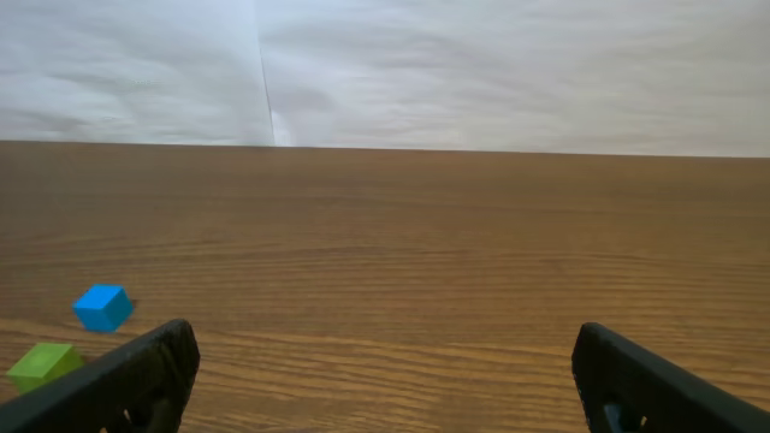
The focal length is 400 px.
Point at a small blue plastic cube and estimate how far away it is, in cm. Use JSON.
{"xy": [102, 308], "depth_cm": 31.0}
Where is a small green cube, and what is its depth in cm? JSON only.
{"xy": [52, 360], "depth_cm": 26.5}
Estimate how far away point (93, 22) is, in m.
0.567
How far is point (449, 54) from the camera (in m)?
0.550
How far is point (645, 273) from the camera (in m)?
0.382
